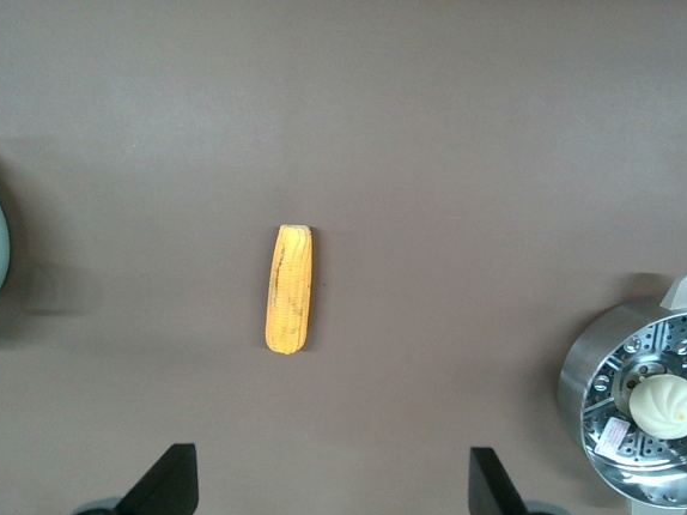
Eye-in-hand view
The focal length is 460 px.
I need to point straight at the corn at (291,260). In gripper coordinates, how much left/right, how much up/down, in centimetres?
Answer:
left: 7 / up: 5
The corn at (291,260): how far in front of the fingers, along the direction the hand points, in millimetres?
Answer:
380
